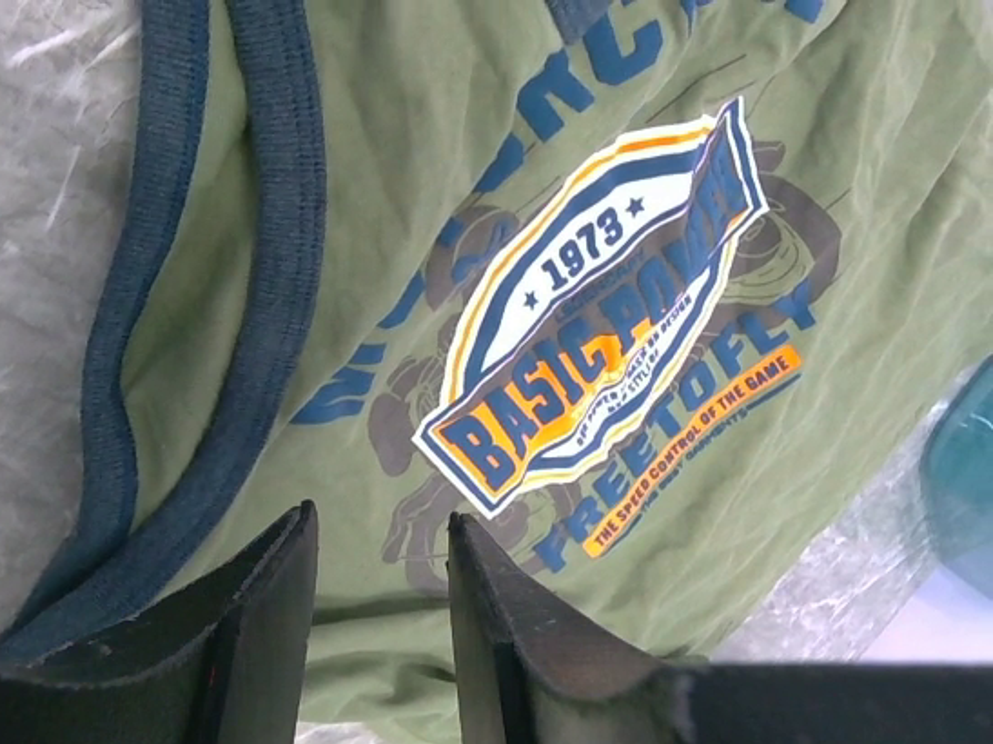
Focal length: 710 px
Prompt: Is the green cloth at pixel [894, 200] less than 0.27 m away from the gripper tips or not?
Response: No.

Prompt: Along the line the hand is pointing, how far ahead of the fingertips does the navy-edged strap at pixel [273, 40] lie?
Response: 84 mm.

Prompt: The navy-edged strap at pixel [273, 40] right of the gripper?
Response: No.

